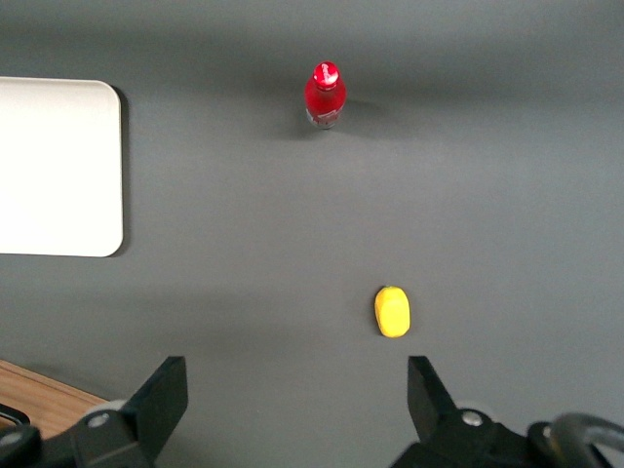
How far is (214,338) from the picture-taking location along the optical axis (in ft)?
1.988

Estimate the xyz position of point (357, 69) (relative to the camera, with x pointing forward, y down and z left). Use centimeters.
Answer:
(56.2, -24.7, -6.1)

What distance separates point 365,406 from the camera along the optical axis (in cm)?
62.0

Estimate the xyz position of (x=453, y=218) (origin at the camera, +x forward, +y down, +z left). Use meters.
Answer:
(0.586, -0.024, -0.214)

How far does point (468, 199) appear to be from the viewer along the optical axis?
58.3 cm

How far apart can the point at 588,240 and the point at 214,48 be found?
651mm

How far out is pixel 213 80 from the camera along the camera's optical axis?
22.15 inches

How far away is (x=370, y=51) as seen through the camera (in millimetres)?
559

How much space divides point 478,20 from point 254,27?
0.333m

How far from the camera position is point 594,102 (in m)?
0.568

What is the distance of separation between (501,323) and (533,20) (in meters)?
0.466

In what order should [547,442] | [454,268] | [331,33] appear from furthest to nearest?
[454,268] > [331,33] > [547,442]

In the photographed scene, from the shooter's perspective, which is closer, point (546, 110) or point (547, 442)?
point (547, 442)

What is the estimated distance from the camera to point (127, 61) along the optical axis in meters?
0.559

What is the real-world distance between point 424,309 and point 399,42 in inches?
16.27

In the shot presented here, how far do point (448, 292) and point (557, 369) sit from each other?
0.227 m

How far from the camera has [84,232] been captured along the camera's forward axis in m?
0.585

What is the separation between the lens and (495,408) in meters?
0.621

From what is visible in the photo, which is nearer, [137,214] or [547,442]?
[547,442]

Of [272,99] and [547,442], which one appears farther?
[272,99]

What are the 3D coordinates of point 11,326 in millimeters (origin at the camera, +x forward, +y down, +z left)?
(602, 149, 494)

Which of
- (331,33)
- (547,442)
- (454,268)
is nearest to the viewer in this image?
(547,442)

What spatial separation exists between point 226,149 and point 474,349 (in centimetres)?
50.8
